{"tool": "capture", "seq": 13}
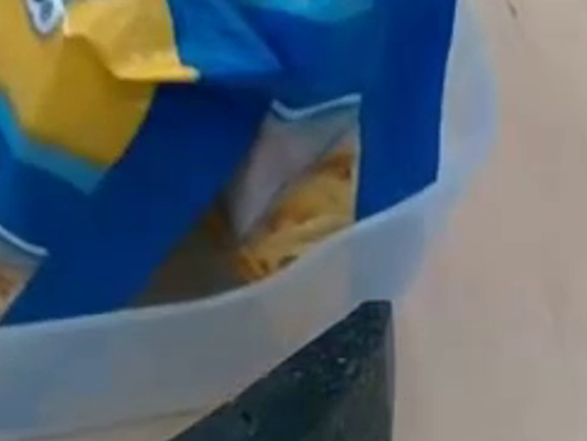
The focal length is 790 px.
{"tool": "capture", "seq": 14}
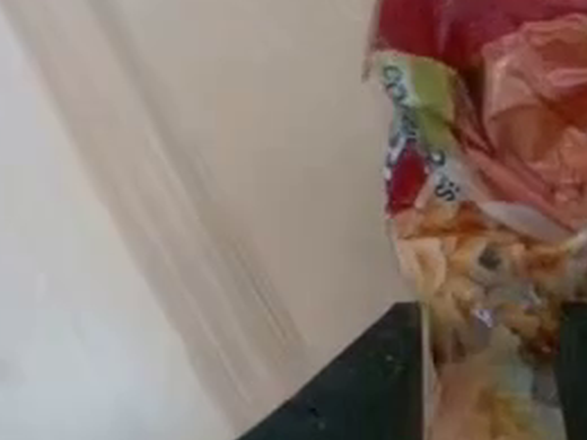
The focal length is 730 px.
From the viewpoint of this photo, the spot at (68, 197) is 16.2 cm away.
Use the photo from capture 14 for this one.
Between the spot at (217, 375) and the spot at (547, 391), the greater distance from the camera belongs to the spot at (217, 375).
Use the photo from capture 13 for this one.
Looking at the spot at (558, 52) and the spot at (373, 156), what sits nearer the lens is the spot at (373, 156).
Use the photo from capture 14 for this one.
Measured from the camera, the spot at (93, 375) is 16.8 cm away.
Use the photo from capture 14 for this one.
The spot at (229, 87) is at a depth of 14.3 cm.
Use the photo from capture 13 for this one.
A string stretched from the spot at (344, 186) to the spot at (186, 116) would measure 2.8 cm.
